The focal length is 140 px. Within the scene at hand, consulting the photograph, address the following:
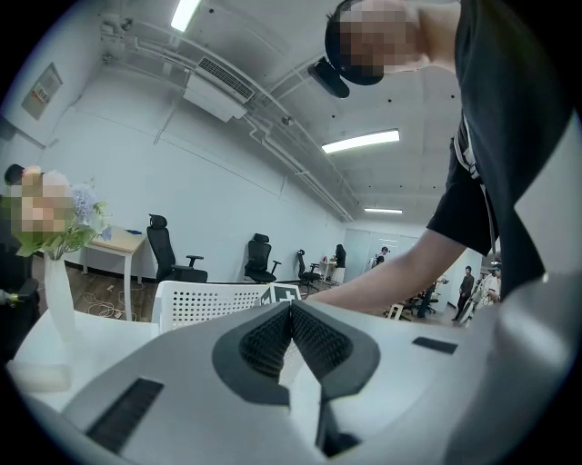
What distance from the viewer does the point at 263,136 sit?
2211mm

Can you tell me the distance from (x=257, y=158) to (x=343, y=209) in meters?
3.31

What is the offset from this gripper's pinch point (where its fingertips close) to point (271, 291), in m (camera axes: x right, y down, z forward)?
(-0.043, 0.056, 0.127)

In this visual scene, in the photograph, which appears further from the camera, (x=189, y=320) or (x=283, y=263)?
(x=283, y=263)

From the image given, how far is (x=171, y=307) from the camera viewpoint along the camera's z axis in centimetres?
26.8

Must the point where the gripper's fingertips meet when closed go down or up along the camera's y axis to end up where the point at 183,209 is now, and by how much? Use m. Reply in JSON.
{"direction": "up", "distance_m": 0.429}

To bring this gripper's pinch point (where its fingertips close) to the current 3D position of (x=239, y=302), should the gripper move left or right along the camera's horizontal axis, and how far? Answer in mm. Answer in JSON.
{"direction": "left", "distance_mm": 176}

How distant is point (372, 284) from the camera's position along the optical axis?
23.2cm

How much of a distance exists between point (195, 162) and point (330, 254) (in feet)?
17.50

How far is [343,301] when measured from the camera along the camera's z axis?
0.785ft

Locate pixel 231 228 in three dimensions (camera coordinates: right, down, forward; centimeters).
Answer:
(-115.1, -7.8, 253.4)

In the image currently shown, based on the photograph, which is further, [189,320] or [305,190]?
[305,190]

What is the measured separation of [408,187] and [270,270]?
5.10 metres

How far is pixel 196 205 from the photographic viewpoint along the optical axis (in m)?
2.03

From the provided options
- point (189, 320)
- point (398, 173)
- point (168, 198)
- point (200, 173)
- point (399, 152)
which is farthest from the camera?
point (398, 173)

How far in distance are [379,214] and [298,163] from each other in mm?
4370

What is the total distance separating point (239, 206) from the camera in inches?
102.51

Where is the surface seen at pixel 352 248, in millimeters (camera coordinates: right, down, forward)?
(2614, 681, 5518)

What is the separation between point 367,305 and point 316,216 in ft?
14.40

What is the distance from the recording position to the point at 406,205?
4.51m

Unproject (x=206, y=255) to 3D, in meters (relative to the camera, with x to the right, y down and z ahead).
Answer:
(-1.518, 0.422, 2.241)

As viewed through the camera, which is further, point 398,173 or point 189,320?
point 398,173

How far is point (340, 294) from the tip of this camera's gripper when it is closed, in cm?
18.0

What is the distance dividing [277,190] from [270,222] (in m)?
0.82

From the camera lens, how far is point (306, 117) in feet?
7.79

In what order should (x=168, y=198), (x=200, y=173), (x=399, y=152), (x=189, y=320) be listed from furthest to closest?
(x=399, y=152) > (x=200, y=173) > (x=168, y=198) > (x=189, y=320)

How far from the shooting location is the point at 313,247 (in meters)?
4.53
